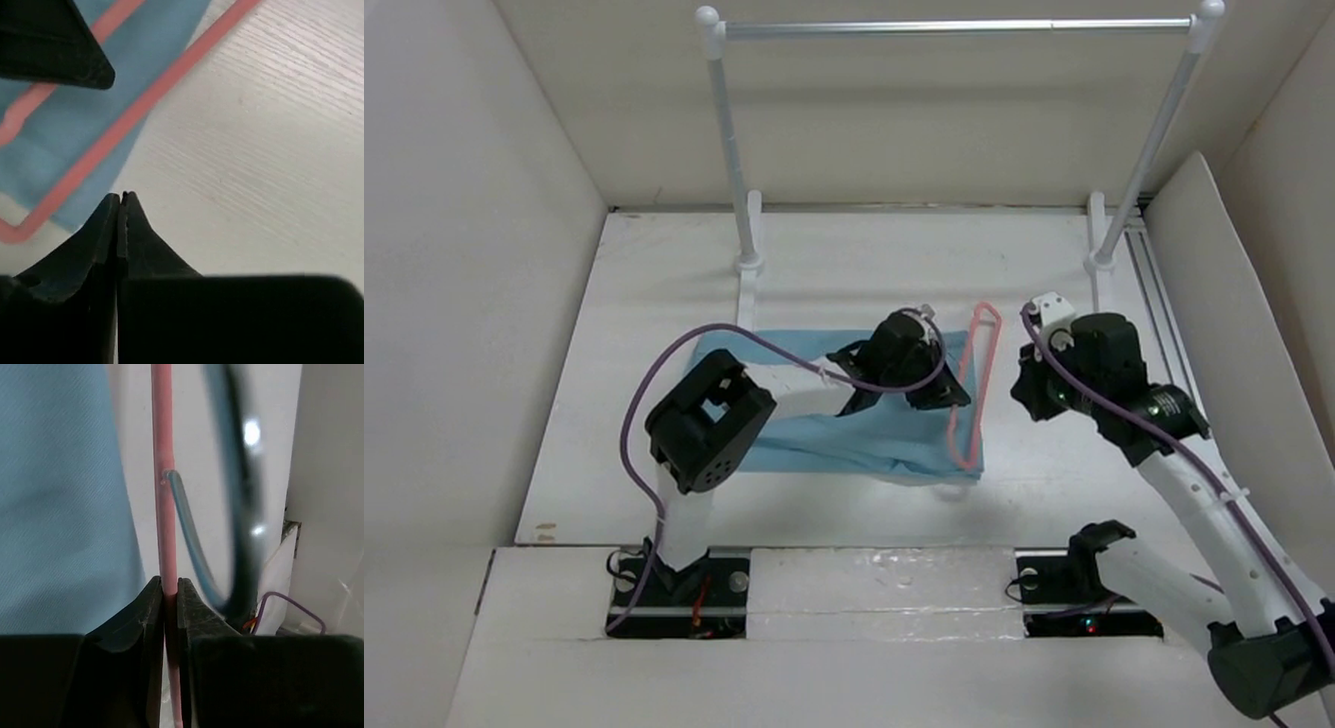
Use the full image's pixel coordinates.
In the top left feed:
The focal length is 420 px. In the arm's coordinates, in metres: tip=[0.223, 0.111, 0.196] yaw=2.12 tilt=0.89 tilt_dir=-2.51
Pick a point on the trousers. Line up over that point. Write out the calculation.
Trousers: pixel (147, 37)
Spot straight below the gripper: (153, 176)
Error right in the image ≈ -0.003 m
Error up in the image ≈ 0.102 m
Image right, in the arm's axes = (cos(yaw), sin(yaw)) = (cos(2.12), sin(2.12)) = (-0.522, 0.853)
Image up, in the arm's axes = (-sin(yaw), cos(yaw)) = (-0.853, -0.522)
Move = error right · image right + error up · image up = -0.003 · (-0.522, 0.853) + 0.102 · (-0.853, -0.522) = (-0.085, -0.056) m
Goal = tip + move = (0.223, 0.111) + (-0.085, -0.056) = (0.138, 0.055) m
Length of the move = √((-0.085)² + (-0.056)²) = 0.102 m
Lined up already (within 0.02 m)? 0.102 ≥ 0.02, so no
